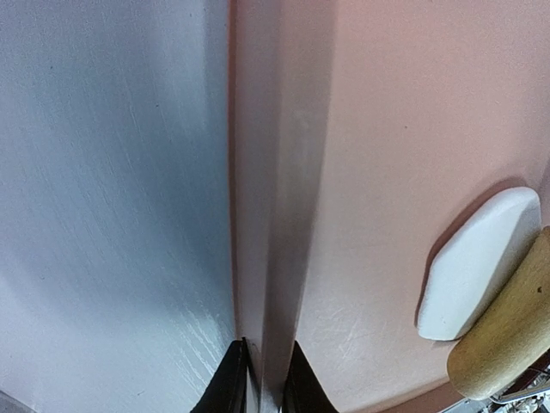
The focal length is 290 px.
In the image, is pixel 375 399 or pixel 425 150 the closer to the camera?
pixel 425 150

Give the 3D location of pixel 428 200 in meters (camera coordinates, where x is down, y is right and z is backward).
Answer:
(0.000, 0.054, -0.089)

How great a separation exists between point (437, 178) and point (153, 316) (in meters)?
0.109

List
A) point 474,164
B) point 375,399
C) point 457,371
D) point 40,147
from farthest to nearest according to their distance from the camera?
point 375,399 → point 457,371 → point 474,164 → point 40,147

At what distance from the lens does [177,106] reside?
6.5 centimetres

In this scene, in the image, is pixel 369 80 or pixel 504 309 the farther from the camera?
pixel 504 309

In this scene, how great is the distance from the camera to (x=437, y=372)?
0.526 feet

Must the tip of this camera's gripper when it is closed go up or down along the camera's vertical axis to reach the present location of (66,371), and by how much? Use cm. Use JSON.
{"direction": "down", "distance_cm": 3.2}

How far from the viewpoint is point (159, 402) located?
12.8 centimetres

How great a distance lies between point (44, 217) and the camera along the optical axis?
7.0 centimetres

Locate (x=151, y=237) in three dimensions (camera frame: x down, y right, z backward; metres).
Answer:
(0.010, -0.034, -0.080)

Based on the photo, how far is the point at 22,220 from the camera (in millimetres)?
69

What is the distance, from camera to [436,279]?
0.334ft

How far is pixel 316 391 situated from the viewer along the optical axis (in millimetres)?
62

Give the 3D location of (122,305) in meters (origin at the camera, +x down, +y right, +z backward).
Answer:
(0.037, -0.051, -0.090)

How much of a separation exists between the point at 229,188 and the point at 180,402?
0.433ft

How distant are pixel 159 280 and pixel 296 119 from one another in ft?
0.213

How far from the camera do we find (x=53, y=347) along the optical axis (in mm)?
95

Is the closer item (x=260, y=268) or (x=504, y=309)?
(x=260, y=268)

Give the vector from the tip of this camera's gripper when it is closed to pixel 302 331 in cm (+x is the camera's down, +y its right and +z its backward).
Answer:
(-0.1, 1.3, -1.3)

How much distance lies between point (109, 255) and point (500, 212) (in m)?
0.141

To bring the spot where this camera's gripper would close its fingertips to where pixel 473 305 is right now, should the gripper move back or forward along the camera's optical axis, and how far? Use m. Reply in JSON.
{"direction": "forward", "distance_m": 0.021}

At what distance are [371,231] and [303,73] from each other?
54mm

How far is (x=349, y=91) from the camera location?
69 millimetres

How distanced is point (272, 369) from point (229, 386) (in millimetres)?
16

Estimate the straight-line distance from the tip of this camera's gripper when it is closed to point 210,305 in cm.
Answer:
2.6

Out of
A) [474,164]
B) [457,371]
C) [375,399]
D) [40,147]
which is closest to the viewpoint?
[40,147]
